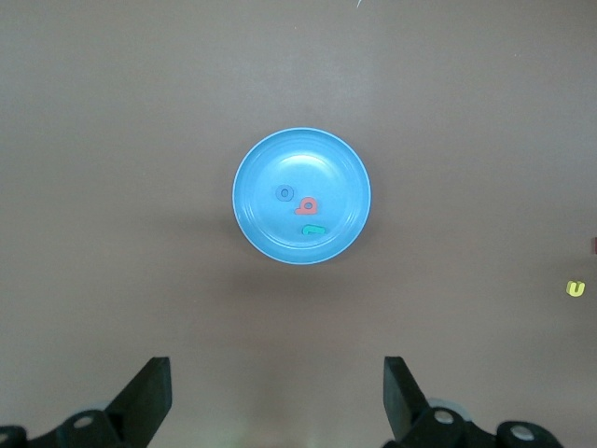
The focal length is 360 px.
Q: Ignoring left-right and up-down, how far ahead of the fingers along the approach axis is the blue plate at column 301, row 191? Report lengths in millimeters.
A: 380 mm
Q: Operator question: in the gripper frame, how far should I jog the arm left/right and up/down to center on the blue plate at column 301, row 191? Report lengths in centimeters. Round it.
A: right 1 cm / up 8 cm
